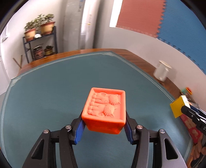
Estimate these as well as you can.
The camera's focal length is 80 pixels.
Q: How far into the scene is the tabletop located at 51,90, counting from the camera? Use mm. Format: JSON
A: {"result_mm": 228}
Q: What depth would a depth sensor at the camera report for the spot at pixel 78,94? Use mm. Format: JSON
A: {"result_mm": 233}
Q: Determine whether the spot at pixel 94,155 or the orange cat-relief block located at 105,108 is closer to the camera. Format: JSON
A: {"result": "orange cat-relief block located at 105,108"}
